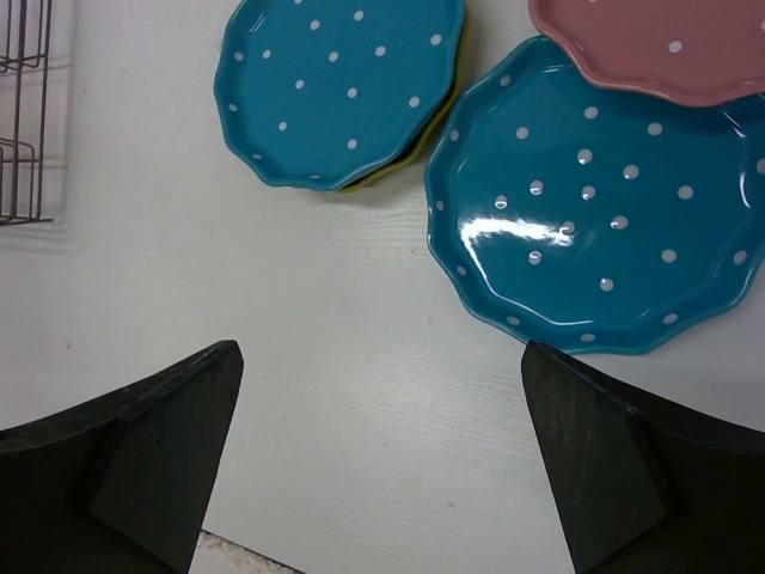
The pink plate @ [669, 41] sits toward which compass direction, east or west, if this photo was taken with the camera level and looking north?
east
To move the flat teal-blue dotted plate @ [598, 203] farther from the frame's centre, would a right or left pan of the camera help?
left
Which way should the gripper drift, right or left, to steer clear of the flat teal-blue dotted plate @ [598, 203]?
left
